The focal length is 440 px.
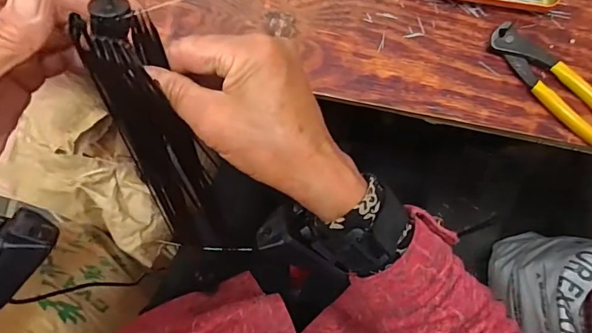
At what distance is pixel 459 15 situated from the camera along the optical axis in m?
0.402

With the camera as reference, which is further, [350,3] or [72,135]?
[72,135]

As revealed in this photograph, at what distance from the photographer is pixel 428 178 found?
1157 mm

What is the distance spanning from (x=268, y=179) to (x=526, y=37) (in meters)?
0.301

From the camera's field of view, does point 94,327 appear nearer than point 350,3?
No

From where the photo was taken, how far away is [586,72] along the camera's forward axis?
384 mm

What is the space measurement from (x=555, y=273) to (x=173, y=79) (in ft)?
2.544

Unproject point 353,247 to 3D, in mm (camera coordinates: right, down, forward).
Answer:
(36, 49, 263)

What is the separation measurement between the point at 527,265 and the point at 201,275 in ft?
2.206

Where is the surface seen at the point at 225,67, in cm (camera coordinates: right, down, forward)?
(-3.8, -5.5, 25.3)

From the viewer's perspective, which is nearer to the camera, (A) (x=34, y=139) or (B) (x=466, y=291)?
(B) (x=466, y=291)

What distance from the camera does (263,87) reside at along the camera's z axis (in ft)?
0.809

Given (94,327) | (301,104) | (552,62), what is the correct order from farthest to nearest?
(94,327)
(552,62)
(301,104)

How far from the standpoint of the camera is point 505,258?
0.953m

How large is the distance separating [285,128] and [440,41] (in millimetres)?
229

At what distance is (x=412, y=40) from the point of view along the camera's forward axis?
0.401 m

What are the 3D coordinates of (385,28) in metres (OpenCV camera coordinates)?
(0.085, -0.130, 0.406)

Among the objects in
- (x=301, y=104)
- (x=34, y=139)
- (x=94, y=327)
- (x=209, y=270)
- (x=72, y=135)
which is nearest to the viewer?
(x=301, y=104)

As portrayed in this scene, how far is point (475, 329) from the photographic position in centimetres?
27.5

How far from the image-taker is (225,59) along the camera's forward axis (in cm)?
25.1

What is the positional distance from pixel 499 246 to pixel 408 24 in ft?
2.763

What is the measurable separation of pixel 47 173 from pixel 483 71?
84.4cm

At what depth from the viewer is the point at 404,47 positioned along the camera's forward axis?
39.9 cm
